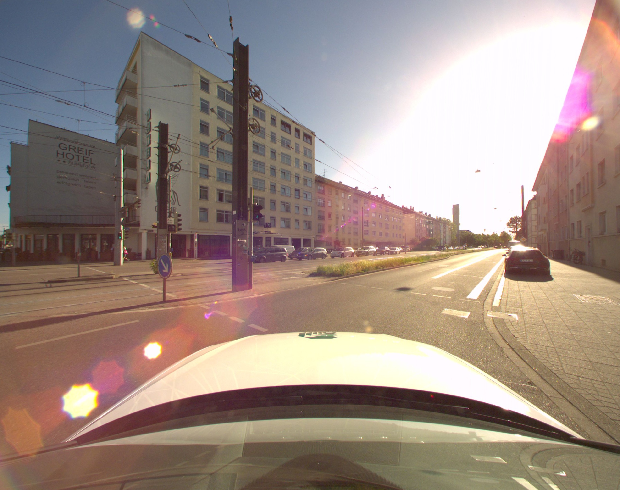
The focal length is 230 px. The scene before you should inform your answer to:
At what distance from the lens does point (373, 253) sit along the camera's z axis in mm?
38777

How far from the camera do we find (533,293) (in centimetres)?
742

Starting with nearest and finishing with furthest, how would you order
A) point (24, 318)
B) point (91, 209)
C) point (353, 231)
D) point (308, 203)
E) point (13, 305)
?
point (24, 318)
point (13, 305)
point (91, 209)
point (308, 203)
point (353, 231)

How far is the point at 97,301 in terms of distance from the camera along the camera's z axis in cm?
604

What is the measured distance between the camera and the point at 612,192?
1268 cm

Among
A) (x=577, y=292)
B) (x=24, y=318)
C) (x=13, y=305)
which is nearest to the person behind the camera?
(x=24, y=318)

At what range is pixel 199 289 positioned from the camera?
26.1 ft

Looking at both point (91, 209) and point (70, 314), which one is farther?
point (91, 209)

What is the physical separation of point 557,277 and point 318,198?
41080mm

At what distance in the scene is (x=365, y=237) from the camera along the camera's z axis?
6380 centimetres

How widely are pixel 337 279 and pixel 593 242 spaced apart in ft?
63.2

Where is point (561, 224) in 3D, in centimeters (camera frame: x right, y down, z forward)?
(2841, -214, 2669)

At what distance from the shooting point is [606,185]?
44.6 feet

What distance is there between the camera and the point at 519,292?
7.61 m

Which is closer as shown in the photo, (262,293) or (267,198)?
(262,293)

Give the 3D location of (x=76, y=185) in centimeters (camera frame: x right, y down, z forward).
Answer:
(-3030, -737, 2961)

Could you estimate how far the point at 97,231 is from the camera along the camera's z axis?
89.3 feet

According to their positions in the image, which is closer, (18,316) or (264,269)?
(18,316)

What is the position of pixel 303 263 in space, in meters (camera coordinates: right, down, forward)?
(-0.94, 1.69, 20.06)

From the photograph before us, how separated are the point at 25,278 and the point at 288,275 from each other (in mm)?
11744

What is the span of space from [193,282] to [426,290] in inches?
346

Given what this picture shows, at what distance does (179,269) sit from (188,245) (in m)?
17.6

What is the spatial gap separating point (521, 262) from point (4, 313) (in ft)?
62.7
